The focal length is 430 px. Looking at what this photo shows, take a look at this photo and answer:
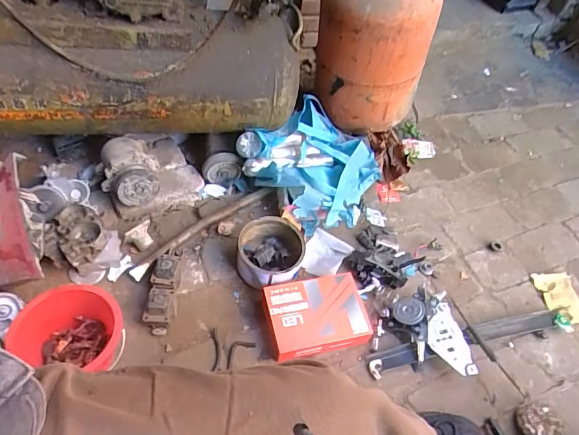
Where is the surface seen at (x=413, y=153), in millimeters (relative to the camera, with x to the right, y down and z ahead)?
(389, -199, 1334)

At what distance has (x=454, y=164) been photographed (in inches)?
52.97

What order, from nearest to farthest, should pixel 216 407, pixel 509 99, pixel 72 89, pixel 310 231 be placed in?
pixel 216 407
pixel 72 89
pixel 310 231
pixel 509 99

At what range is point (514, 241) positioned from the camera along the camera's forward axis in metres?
1.18

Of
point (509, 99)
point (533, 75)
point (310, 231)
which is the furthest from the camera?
point (533, 75)

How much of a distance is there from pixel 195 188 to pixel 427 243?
63.1cm

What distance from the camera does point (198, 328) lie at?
90.6 cm

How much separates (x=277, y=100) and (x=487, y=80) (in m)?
1.06

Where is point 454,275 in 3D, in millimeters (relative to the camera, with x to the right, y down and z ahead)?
(418, 147, 1080)

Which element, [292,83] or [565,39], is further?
[565,39]

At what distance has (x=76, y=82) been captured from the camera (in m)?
0.86

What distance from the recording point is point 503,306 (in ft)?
3.40

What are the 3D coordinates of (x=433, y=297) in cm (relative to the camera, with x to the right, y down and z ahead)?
(32.8, 18.2, 97.3)

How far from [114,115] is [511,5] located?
182.2cm

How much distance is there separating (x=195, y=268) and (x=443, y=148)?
892 millimetres

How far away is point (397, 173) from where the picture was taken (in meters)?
1.25

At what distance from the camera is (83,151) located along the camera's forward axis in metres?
1.14

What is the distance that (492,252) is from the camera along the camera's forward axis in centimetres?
113.6

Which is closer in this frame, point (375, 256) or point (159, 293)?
point (159, 293)

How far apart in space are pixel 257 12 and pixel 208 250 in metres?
0.55

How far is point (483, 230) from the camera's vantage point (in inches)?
47.07

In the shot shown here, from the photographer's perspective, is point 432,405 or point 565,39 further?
point 565,39

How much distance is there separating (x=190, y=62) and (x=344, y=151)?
0.50m
